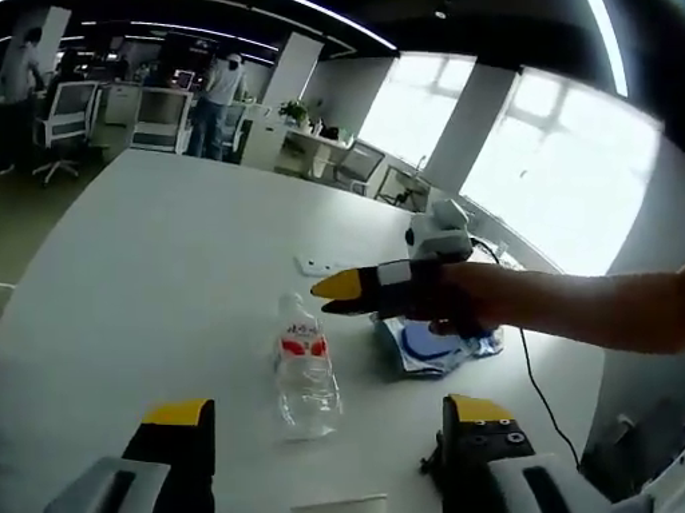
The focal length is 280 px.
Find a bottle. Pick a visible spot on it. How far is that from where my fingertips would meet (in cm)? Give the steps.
Where the fingertips would meet: at (323, 387), depth ~ 12.4 cm
Bottle: at (316, 384), depth ~ 24.8 cm
Forward = object depth - fingertip depth = 24.8 - 12.4 = 12.4 cm
Right of the fingertips ~ -0.9 cm
Down from the fingertips ~ 4.7 cm
Distance = sqrt(forward**2 + right**2 + down**2) = sqrt(12.4**2 + (-0.9)**2 + 4.7**2) = 13.3 cm
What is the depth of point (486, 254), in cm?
134.6
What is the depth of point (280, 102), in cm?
484.4
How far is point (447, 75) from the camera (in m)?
2.754
